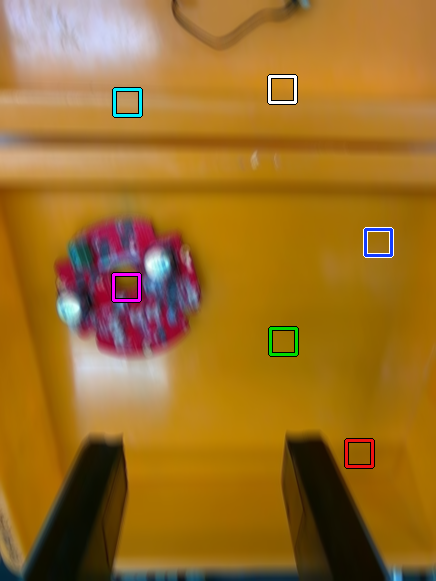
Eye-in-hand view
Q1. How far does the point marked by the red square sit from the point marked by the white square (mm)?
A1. 297 mm.

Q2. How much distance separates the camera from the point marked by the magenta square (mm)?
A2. 234 mm.

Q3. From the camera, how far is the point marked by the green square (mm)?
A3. 262 mm.

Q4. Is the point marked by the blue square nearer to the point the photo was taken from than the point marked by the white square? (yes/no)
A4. No.

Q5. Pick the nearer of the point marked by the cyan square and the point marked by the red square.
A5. The point marked by the cyan square.

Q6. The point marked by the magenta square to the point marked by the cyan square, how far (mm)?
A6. 122 mm.

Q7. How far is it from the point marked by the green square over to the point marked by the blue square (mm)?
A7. 94 mm.

